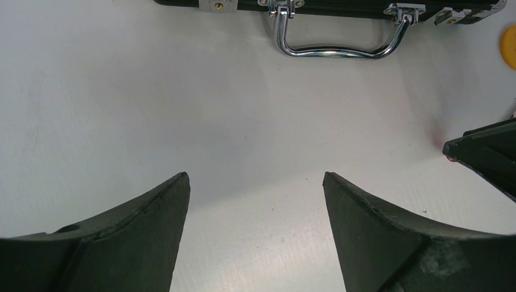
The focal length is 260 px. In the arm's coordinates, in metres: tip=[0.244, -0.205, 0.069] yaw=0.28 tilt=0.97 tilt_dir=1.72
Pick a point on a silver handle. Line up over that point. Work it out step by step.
Silver handle: pixel (405, 15)
Going straight down, the gripper lands at: (242, 175)
Offset right in the image ≈ 0.129 m
Offset up in the image ≈ 0.128 m
Image right, in the arm's axes = (cos(yaw), sin(yaw)) = (cos(0.28), sin(0.28)) = (0.961, 0.276)
Image up, in the arm's axes = (-sin(yaw), cos(yaw)) = (-0.276, 0.961)
Move = offset right × image right + offset up × image up = 0.129 × (0.961, 0.276) + 0.128 × (-0.276, 0.961) = (0.089, 0.159) m
Goal = tip + move = (0.244, -0.205) + (0.089, 0.159) = (0.333, -0.046) m
Distance to move = √(0.089² + 0.159²) = 0.182 m
Lined up to begin with (within 0.02 m)? 0.182 ≥ 0.02, so no
